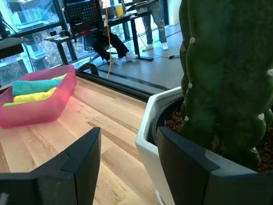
1. How far to the side of the end effector does the green cactus near 229,80 lie (meters)?
right: 0.062
2. Up or down, and how much, to bring the fingers in line with the green cactus near 229,80 in the wrist camera picture (meters)?
up: 0.030
